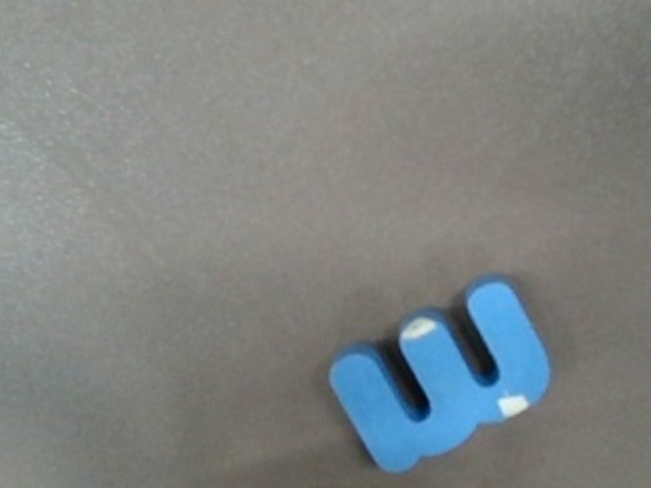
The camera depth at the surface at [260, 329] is 15.2 centimeters.
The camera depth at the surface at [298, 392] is 15.3 centimeters.
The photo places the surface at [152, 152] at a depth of 14.9 centimeters.
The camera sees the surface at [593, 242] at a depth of 14.4 centimeters.
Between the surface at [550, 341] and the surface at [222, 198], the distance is 6.5 centimeters.
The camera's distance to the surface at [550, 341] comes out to 14.7 centimeters.
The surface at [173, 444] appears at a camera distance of 15.7 centimeters.
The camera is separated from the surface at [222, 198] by 14.9 centimeters.
